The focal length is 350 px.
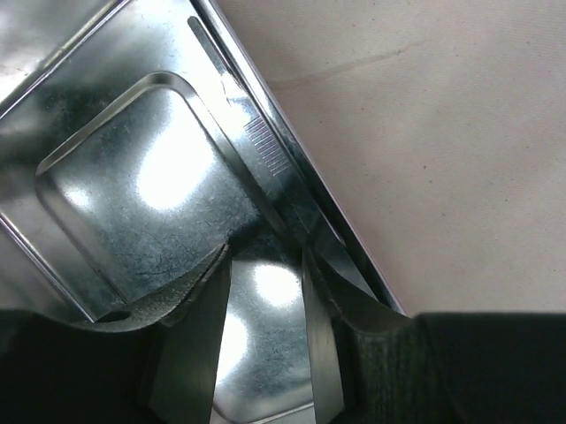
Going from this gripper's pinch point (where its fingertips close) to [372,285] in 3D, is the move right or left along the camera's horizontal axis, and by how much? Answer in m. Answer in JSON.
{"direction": "right", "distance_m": 0.046}

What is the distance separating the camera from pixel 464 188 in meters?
0.13

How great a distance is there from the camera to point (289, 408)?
185mm

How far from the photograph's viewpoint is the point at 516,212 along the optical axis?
0.13m

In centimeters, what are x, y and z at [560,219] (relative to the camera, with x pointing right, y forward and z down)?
(10.6, 13.0, 0.4)

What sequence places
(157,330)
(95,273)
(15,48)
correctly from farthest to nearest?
(95,273) > (15,48) > (157,330)

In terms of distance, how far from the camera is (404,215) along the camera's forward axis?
0.451 feet

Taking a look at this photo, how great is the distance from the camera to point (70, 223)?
0.16 metres

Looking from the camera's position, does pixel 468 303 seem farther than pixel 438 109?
Yes

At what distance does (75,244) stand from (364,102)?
14.8 centimetres

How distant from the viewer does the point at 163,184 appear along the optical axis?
0.484 ft

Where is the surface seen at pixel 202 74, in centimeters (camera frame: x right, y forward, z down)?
(-2.9, 12.9, -5.1)

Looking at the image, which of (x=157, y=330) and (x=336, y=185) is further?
(x=336, y=185)

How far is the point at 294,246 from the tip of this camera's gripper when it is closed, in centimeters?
1.3

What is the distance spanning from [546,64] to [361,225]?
0.271 ft

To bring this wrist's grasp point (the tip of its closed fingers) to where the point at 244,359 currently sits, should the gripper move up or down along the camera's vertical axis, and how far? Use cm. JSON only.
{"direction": "down", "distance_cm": 5.9}

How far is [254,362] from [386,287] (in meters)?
0.08

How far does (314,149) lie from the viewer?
0.13m

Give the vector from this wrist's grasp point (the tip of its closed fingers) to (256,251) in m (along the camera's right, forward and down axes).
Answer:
(-0.004, 0.004, -0.001)

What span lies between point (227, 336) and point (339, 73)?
133 millimetres

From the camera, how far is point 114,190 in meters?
0.15

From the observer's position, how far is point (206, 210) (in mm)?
149

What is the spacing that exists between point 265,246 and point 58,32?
0.12m

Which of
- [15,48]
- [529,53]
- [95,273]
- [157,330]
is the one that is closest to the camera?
[157,330]

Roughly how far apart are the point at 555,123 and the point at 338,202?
8.0cm

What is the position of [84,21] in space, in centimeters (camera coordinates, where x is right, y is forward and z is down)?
(-7.3, 12.7, -7.1)

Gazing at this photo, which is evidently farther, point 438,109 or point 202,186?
point 202,186
